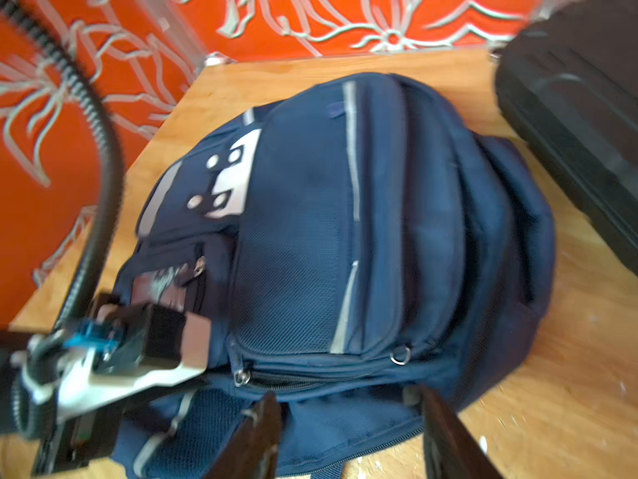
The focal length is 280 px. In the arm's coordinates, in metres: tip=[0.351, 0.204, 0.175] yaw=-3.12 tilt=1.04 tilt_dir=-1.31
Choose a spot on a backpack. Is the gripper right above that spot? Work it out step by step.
Backpack: at (358, 225)
Where the gripper would land: (421, 411)
Offset right in the image ≈ -0.017 m
Offset up in the image ≈ 0.109 m
Image right, in the arm's axes = (cos(yaw), sin(yaw)) = (cos(-3.12), sin(-3.12)) = (-1.000, -0.022)
Image up, in the arm's axes = (-sin(yaw), cos(yaw)) = (0.022, -1.000)
Move = offset right × image right + offset up × image up = -0.017 × (-1.000, -0.022) + 0.109 × (0.022, -1.000) = (0.019, -0.109) m
Goal = tip + move = (0.351, 0.204) + (0.019, -0.109) = (0.370, 0.095) m
Length of the move = √(0.019² + (-0.109)²) = 0.111 m
Lined up (within 0.02 m)? 0.111 ≥ 0.02, so no
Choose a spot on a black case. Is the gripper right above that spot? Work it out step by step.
Black case: at (629, 82)
Where the gripper would land: (421, 411)
Offset right in the image ≈ 0.184 m
Offset up in the image ≈ 0.190 m
Image right, in the arm's axes = (cos(yaw), sin(yaw)) = (cos(-3.12), sin(-3.12)) = (-1.000, -0.022)
Image up, in the arm's axes = (-sin(yaw), cos(yaw)) = (0.022, -1.000)
Move = offset right × image right + offset up × image up = 0.184 × (-1.000, -0.022) + 0.190 × (0.022, -1.000) = (-0.180, -0.194) m
Goal = tip + move = (0.351, 0.204) + (-0.180, -0.194) = (0.171, 0.010) m
Length of the move = √((-0.180)² + (-0.194)²) = 0.265 m
Lined up (within 0.02 m)? 0.265 ≥ 0.02, so no
